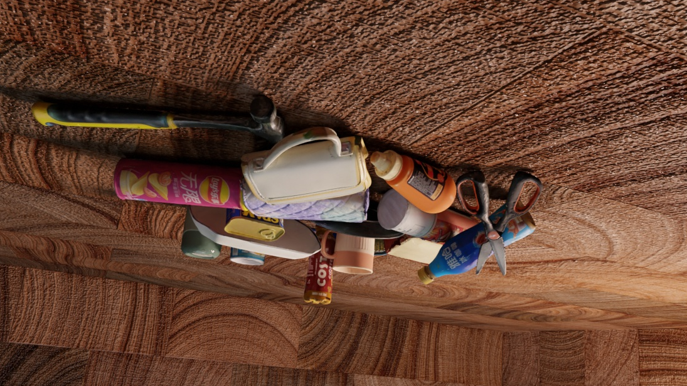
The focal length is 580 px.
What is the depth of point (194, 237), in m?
1.169
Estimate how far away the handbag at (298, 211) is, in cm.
91.5
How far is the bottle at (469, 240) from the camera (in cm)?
99.5
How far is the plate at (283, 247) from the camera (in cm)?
109.5
